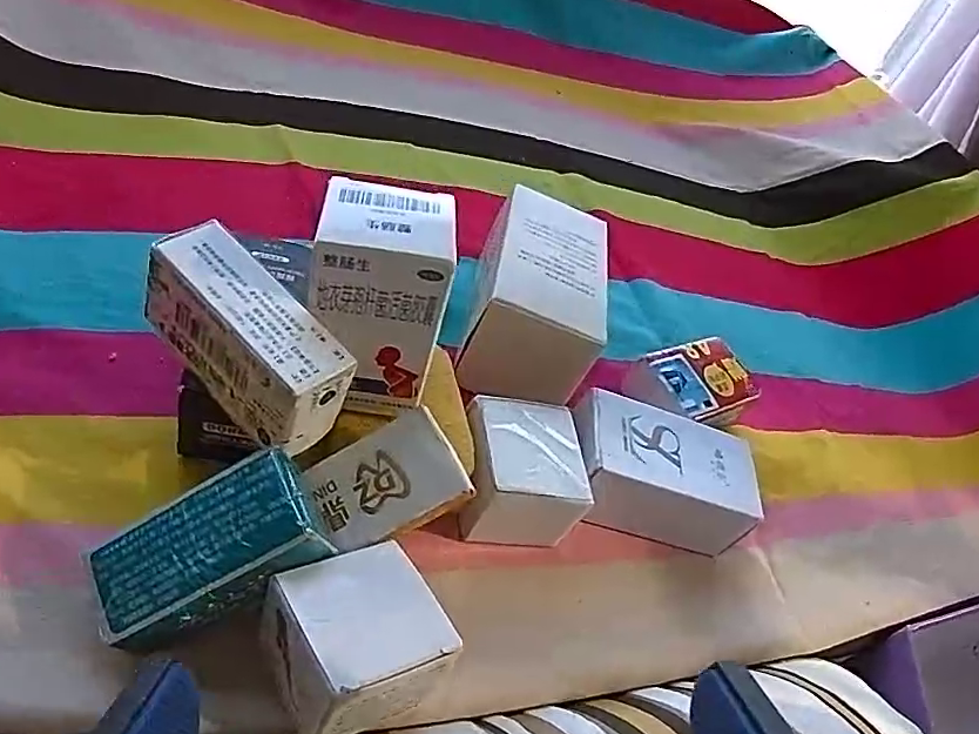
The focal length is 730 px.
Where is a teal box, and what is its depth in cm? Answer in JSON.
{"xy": [203, 553], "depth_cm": 18.6}
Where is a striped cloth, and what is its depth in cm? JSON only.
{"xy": [33, 49], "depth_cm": 32.6}
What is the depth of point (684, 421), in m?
0.293
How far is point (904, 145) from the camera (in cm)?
52.4
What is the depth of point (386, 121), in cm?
42.4
